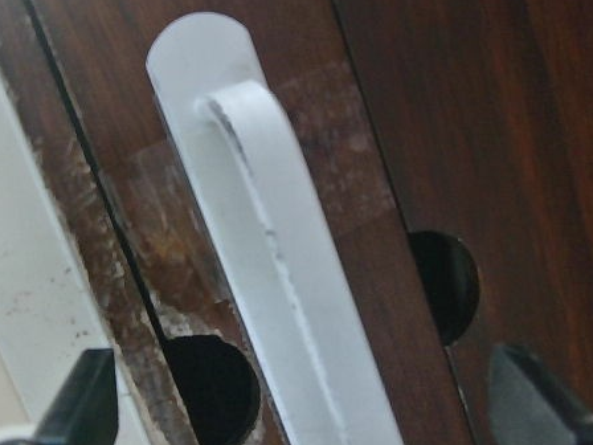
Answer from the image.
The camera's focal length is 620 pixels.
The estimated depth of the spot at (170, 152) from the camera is seventeen centimetres.
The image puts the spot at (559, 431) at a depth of eleven centimetres.
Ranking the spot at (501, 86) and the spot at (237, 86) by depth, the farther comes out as the spot at (501, 86).
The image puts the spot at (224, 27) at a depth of sixteen centimetres.
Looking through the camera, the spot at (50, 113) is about sixteen centimetres away.
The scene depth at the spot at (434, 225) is twenty centimetres.
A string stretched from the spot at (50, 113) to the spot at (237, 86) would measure five centimetres.
